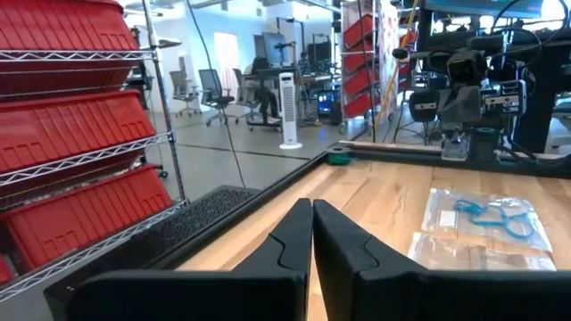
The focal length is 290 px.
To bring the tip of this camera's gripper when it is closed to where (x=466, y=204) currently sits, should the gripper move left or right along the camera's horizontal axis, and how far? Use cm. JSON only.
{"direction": "right", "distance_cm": 27.7}

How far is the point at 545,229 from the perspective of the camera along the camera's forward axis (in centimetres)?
38.4

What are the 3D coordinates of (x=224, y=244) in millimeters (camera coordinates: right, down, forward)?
(-93, 119, 421)

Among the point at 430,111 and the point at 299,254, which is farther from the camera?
the point at 430,111

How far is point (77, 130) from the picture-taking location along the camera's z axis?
104.4cm

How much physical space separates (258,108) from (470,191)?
13.577ft

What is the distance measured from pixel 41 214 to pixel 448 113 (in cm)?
128.0

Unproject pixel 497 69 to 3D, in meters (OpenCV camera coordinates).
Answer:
(0.356, -0.159, 0.486)

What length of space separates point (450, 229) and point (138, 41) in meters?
1.349

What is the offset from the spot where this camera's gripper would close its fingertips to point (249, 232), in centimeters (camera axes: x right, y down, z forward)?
(-7.0, 8.8, 33.7)

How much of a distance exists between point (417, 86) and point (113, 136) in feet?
3.594

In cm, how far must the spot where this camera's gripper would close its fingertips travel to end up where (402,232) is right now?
34.4

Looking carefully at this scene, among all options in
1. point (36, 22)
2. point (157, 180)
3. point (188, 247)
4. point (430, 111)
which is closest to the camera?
point (188, 247)

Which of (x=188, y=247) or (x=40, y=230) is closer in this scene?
(x=188, y=247)

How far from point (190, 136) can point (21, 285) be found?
3069 mm

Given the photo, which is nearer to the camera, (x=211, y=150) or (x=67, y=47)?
(x=67, y=47)

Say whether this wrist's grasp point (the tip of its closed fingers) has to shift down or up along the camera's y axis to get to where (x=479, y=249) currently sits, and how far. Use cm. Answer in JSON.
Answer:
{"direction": "down", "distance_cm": 8.9}

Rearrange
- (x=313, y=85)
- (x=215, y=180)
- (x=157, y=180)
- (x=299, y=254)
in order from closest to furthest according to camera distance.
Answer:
1. (x=299, y=254)
2. (x=157, y=180)
3. (x=215, y=180)
4. (x=313, y=85)

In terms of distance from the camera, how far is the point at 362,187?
1.827 ft

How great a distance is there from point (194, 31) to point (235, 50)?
2.185 ft

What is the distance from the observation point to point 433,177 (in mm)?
567

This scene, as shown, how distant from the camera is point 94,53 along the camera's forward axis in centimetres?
102.9

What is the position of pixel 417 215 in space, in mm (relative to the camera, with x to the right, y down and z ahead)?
(200, 81, 446)

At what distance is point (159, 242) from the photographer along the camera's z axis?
68.7cm

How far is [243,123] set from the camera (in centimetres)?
444.7

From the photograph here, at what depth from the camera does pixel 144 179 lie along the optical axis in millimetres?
1293

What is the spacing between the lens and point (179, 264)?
39.1cm
